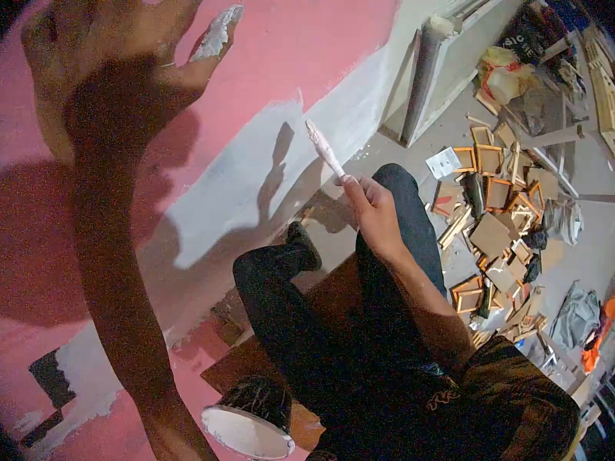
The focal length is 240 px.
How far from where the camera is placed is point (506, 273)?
1.080 metres

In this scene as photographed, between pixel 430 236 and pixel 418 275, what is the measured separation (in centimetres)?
19.1

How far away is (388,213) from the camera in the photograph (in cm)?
28.8

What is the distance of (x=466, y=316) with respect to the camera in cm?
121.6

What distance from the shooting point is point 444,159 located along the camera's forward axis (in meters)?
1.136

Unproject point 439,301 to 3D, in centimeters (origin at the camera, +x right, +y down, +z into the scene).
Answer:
(19.7, 10.5, 30.0)

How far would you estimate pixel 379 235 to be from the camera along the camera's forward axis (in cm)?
28.1

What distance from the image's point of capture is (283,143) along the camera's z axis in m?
0.408

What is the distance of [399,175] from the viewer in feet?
1.529

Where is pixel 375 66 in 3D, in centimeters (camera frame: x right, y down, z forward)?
(14.5, -34.9, 39.9)

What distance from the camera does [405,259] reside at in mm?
289

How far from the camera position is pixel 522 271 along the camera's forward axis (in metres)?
1.061

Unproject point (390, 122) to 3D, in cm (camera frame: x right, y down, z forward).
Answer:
(42.2, -54.7, 105.4)
